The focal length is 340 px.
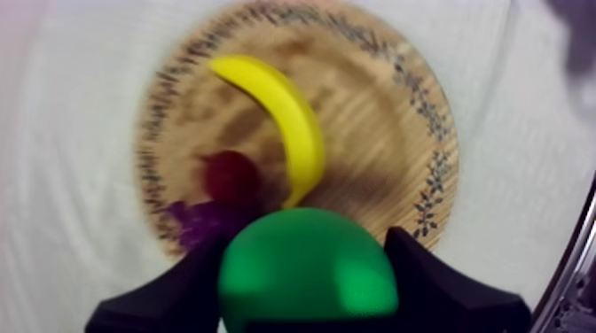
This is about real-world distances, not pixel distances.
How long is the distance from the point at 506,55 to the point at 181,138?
34.7cm

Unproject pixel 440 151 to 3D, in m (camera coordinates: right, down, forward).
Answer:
(0.132, -0.017, 0.298)

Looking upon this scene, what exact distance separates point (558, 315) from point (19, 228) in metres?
0.749

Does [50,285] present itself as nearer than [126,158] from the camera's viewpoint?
No

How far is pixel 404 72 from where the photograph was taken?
0.973 feet

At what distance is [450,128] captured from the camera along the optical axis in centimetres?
29.4

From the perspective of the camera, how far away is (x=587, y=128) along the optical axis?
0.280 m

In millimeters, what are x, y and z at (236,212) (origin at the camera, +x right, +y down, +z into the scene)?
(-56, 39, 307)

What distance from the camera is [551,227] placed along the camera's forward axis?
29.7 cm

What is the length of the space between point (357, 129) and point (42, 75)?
0.425 m

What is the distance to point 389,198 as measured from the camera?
316mm

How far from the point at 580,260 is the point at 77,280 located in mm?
647

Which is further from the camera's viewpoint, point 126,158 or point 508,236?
point 126,158

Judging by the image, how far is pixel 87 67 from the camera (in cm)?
35.4

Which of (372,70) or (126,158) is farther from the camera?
(126,158)

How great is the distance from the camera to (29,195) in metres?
0.388

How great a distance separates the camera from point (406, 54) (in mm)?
293

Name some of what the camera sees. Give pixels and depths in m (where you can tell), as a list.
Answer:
- board [381, 132]: 0.313 m
- small red fruit [231, 175]: 0.296 m
- pear [305, 275]
